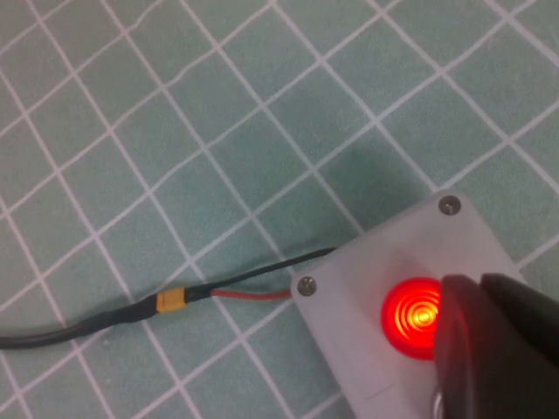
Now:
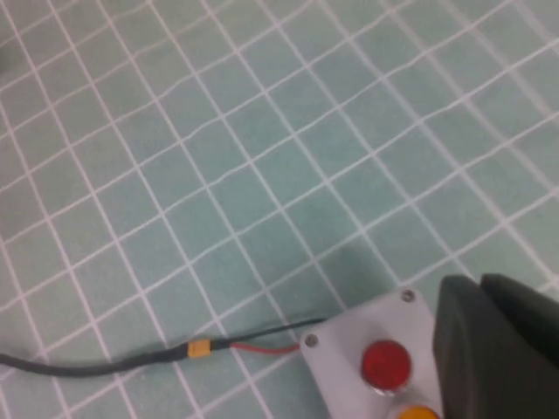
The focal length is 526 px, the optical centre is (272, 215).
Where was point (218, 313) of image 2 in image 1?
[192, 253]
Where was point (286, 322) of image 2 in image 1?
[283, 257]
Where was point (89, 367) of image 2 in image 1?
[40, 335]
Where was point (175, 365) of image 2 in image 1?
[144, 324]
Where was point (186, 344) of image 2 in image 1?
[155, 296]
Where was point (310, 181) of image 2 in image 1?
[301, 63]
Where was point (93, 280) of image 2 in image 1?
[33, 225]
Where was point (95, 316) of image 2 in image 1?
[42, 270]
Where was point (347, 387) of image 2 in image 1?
[363, 347]
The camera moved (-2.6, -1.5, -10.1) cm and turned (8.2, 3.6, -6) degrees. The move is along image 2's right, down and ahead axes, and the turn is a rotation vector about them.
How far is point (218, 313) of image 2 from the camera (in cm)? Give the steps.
In image 1: (192, 253)
Lens distortion: small
With the camera's turn undone = (192, 253) rotated by (-8.2, -3.6, 6) degrees = (148, 320)
Disparity in x = 148 − 218 = -70 px
Pixels from centre = 148 − 272 = -124 px
Depth = (focal length × move right − pixels from centre × move ahead) ÷ disparity = (526 × (-2.6) − (-124) × (-10.1)) ÷ (-70) = (-1367.6 − 1252.4) ÷ (-70) = -2620 ÷ (-70) = 37.4 cm
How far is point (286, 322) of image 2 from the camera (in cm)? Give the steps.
In image 1: (283, 257)
Lens distortion: small
With the camera's turn undone = (283, 257) rotated by (-8.2, -3.6, 6) degrees = (241, 333)
Disparity in x = 241 − 286 = -45 px
Pixels from centre = 241 − 272 = -31 px
Depth = (focal length × move right − pixels from centre × move ahead) ÷ disparity = (526 × (-2.6) − (-31) × (-10.1)) ÷ (-45) = (-1367.6 − 313.1) ÷ (-45) = -1680.7 ÷ (-45) = 37.3 cm
